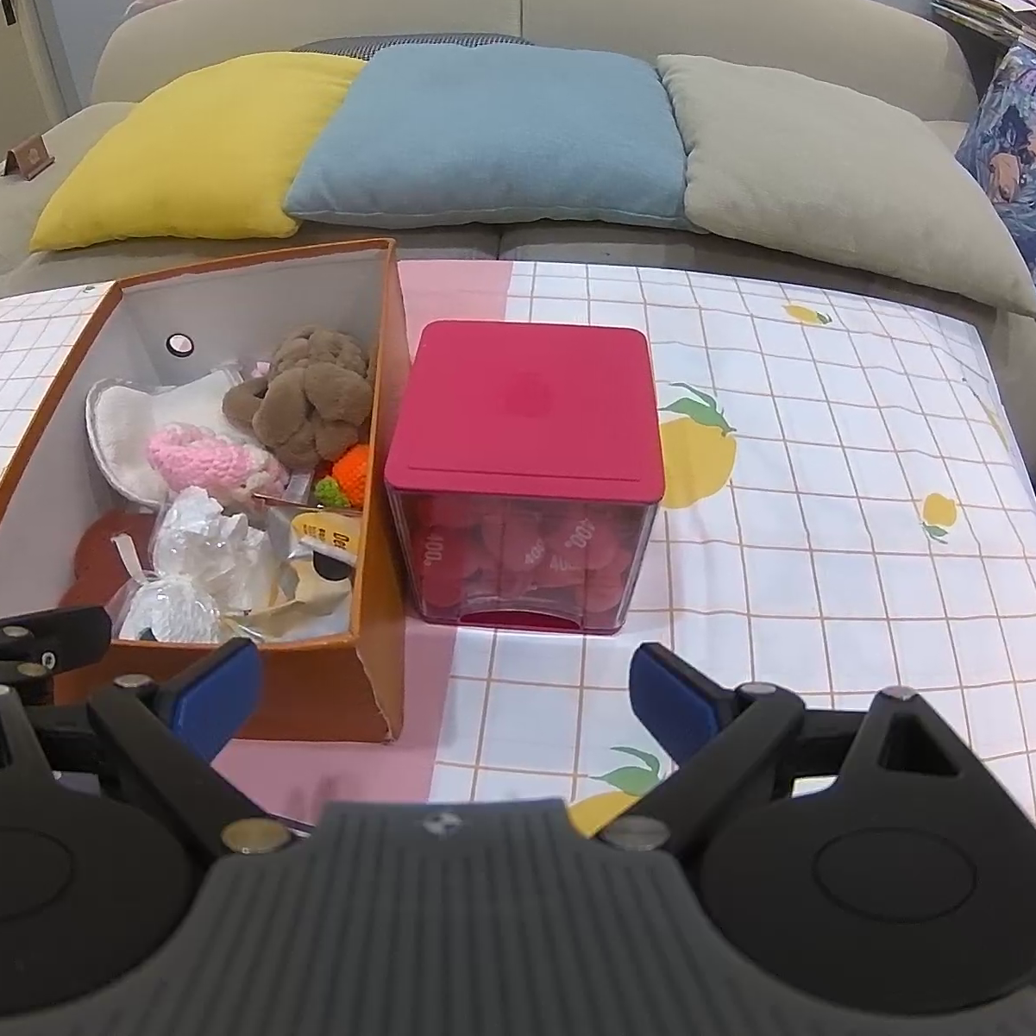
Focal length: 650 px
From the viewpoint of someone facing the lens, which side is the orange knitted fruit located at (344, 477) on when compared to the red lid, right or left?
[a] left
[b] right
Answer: [b] right
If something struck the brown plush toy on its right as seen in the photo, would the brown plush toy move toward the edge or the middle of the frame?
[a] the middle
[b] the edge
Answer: [b] the edge
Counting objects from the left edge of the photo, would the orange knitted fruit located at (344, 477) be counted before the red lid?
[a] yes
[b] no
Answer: [a] yes
